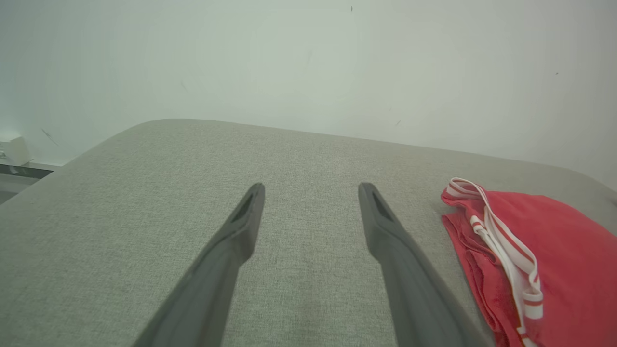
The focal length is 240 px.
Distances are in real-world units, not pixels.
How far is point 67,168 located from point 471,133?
0.89 meters

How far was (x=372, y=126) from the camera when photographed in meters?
0.66

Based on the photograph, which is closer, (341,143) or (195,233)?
(195,233)

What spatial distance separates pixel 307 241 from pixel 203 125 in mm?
348

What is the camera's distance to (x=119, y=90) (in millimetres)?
610

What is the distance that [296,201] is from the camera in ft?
0.89

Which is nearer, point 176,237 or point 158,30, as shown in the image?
point 176,237

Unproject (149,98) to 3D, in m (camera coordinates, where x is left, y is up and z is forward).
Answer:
(0.434, 0.234, 0.621)

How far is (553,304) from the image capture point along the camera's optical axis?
0.606ft

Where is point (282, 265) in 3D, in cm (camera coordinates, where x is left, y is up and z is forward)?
(2.3, -7.2, 20.6)

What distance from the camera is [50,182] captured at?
0.28 m

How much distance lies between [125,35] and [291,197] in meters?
0.63

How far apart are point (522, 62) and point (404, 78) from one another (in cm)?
30.1

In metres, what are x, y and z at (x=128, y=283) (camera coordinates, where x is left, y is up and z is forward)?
(0.145, -0.080, 0.182)

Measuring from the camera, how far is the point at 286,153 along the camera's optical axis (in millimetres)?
370

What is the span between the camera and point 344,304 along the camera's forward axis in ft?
0.61

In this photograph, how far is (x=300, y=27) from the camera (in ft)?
1.76

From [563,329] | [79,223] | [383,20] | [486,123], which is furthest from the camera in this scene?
[486,123]

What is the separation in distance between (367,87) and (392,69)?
72mm

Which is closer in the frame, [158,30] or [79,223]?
[79,223]

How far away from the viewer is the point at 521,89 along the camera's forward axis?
59.8 cm

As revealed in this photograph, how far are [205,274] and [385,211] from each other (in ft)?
0.21

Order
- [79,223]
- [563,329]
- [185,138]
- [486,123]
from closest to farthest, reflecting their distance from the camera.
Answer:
[563,329] → [79,223] → [185,138] → [486,123]
